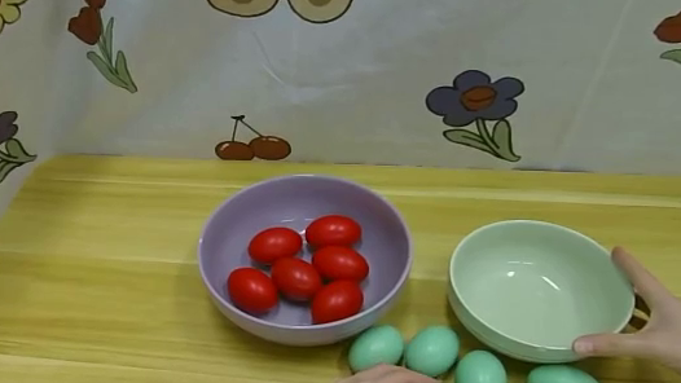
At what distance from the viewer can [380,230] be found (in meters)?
0.63

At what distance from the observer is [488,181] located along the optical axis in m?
0.74

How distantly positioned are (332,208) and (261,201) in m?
0.08

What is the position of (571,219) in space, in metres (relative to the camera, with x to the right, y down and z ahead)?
(0.248, 0.035, 0.695)

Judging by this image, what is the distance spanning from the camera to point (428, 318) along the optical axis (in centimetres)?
60.8

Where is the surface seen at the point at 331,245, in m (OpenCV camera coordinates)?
(-0.011, 0.063, 0.635)

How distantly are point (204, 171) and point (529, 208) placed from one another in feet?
1.29

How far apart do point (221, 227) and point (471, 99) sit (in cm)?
30.8

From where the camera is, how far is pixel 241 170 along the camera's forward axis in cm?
77.7

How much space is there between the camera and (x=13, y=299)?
621 mm

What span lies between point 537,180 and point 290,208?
0.999 ft

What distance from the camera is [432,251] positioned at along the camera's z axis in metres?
0.66

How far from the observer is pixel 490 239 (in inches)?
23.58

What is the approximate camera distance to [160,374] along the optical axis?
0.56 metres

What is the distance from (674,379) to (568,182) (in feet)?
0.88

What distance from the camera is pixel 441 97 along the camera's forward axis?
684 millimetres

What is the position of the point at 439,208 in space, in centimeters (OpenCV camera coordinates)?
(11.0, 2.2, 70.7)

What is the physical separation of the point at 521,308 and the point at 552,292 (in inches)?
1.26
